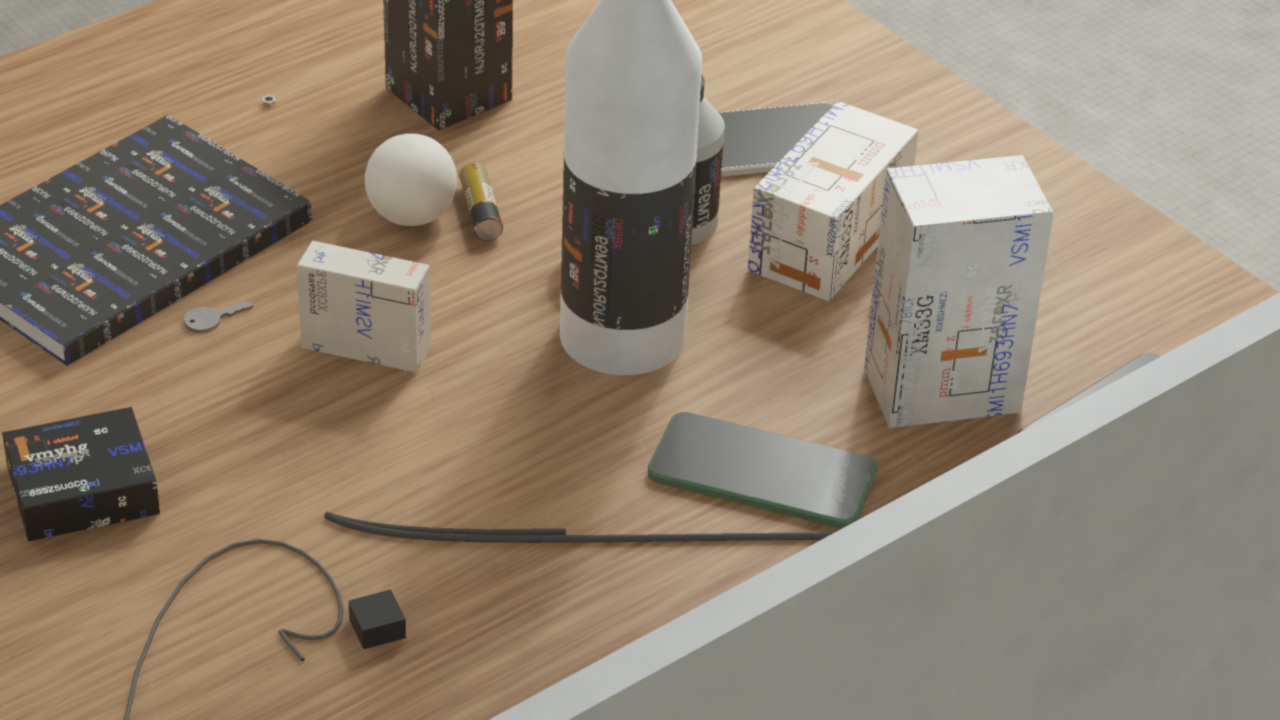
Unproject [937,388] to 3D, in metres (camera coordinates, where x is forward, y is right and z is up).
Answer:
(1.883, 0.199, -0.019)

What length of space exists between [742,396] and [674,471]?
10.0 centimetres

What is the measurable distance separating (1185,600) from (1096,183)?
655 millimetres

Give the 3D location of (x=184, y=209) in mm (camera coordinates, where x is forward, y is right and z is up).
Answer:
(2027, -329, 109)

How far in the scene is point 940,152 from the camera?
2146 millimetres

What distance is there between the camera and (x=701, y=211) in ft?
6.66

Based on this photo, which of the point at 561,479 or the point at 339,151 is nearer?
the point at 561,479

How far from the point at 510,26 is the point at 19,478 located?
1.845 ft

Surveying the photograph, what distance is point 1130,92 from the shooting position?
150.41 inches

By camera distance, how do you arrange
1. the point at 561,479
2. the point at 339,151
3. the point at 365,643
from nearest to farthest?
1. the point at 365,643
2. the point at 561,479
3. the point at 339,151

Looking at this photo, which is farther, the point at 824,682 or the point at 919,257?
the point at 919,257

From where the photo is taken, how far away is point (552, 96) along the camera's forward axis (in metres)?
2.19

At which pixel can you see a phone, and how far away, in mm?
[763,469], 1849 mm

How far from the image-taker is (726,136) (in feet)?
7.01

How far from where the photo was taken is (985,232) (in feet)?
5.92

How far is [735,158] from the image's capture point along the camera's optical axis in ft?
6.94

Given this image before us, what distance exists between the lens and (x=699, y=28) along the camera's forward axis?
2266 mm

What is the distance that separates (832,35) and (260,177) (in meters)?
0.50
